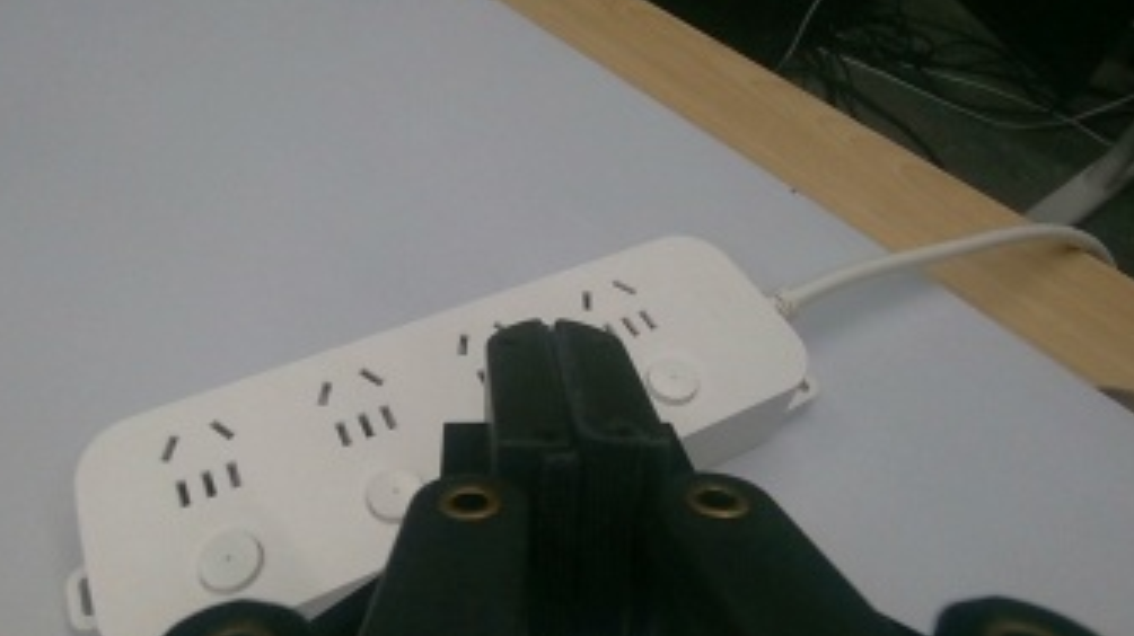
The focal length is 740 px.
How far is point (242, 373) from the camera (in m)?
0.241
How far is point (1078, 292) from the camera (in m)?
0.300
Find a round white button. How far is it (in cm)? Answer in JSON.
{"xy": [228, 563], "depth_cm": 17.0}
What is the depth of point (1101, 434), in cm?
23.7
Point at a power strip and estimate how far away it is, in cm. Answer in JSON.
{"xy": [248, 485], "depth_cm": 18.3}
